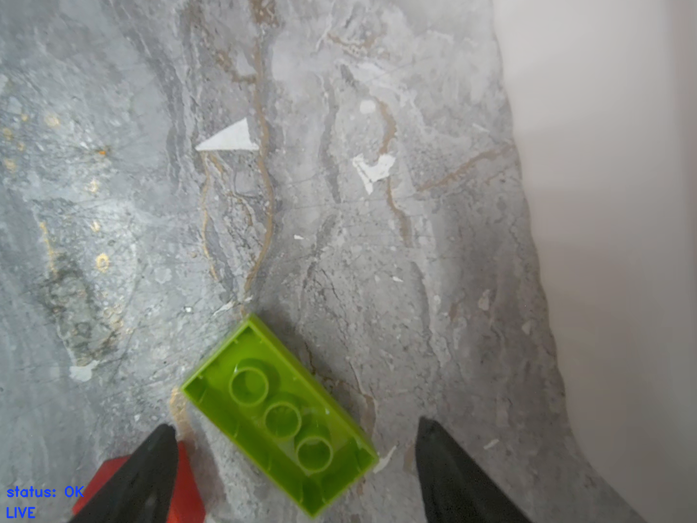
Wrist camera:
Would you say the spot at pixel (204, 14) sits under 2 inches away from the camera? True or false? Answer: False.
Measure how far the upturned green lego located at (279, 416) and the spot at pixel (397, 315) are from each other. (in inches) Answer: Approximately 2.1 inches.
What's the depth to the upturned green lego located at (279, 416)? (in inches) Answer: Approximately 4.3 inches.
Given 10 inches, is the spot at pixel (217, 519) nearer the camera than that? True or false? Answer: True.
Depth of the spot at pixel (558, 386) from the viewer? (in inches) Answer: Approximately 5.4 inches.
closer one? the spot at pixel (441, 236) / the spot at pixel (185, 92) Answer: The spot at pixel (185, 92).
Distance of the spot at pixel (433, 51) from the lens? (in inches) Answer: Approximately 4.3 inches.
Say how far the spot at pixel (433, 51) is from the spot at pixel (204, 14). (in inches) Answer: Approximately 2.9 inches.
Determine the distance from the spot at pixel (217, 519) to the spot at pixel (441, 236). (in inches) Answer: Approximately 5.2 inches.
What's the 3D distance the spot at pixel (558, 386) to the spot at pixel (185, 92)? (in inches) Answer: Approximately 6.5 inches.
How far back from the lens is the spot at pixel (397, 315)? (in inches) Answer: Approximately 4.8 inches.
